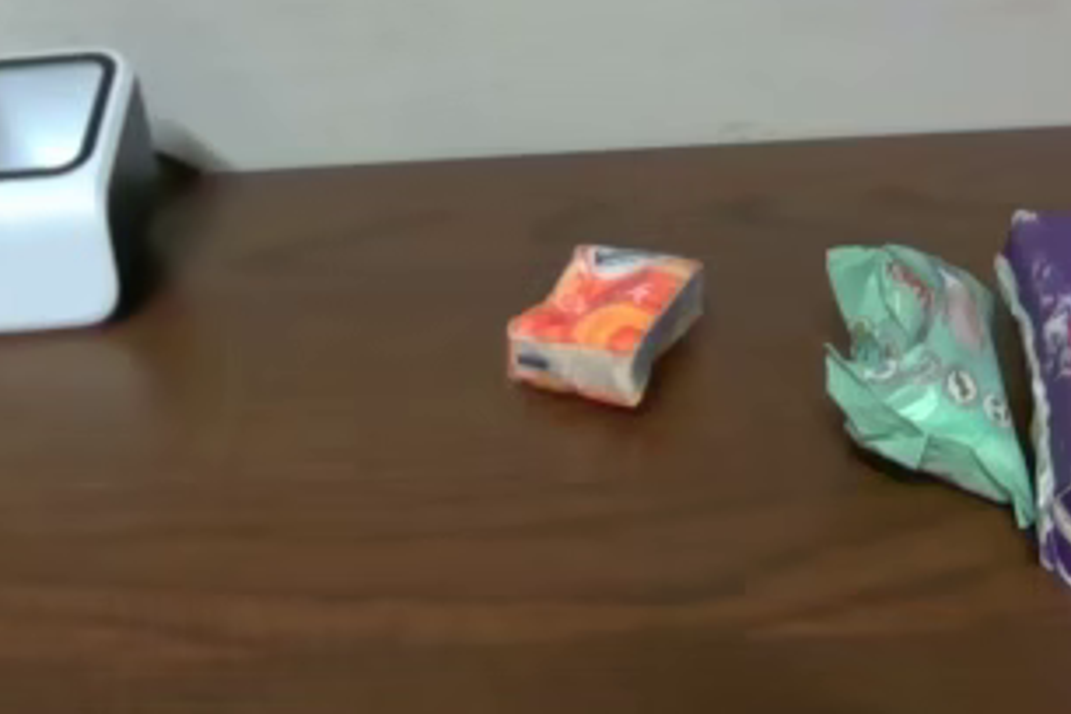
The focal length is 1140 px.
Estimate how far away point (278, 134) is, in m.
0.620
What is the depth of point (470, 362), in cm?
45.1
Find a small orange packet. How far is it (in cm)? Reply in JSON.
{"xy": [617, 309], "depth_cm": 41.0}
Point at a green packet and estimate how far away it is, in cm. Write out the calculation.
Pixel: (915, 383)
Edges: (841, 405), (999, 372)
Apparent size = sqrt((999 - 841)^2 + (405 - 372)^2) = 161 px
Real size ≈ 5.2 cm
Depth = focal length * real size / apparent size = 1140 * 5.2 / 161 = 36.8 cm
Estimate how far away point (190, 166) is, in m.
0.631
